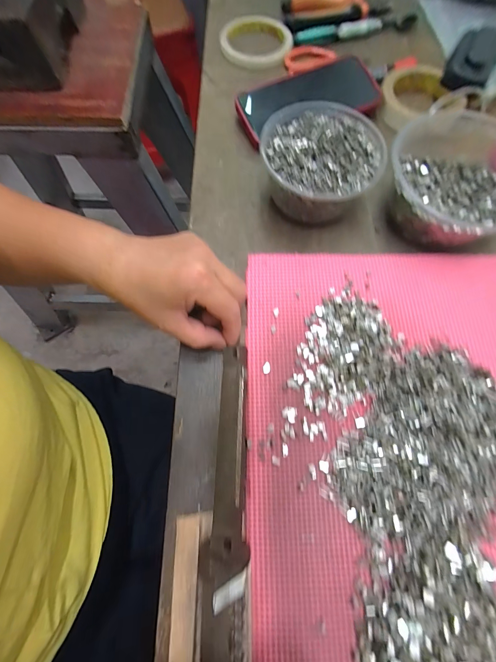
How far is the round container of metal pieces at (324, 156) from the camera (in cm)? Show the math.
Edges: (260, 156), (387, 156)
Real size across the line of sight ≈ 12.5 cm
Apparent size = 387 - 260 = 127 px
Focal length ≈ 290 px
Depth = focal length * real size / apparent size = 290 * 12.5 / 127 = 28.5 cm
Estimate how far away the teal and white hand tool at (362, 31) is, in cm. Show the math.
Edges: (293, 39), (416, 19)
Real size across the line of sight ≈ 17.7 cm
Apparent size = sqrt((416 - 293)^2 + (39 - 19)^2) = 125 px
Depth = focal length * real size / apparent size = 290 * 17.7 / 125 = 41.1 cm
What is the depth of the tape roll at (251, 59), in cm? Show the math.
Edges: (219, 42), (293, 42)
Real size across the line of sight ≈ 10.5 cm
Apparent size = 293 - 219 = 74 px
Depth = focal length * real size / apparent size = 290 * 10.5 / 74 = 41.1 cm
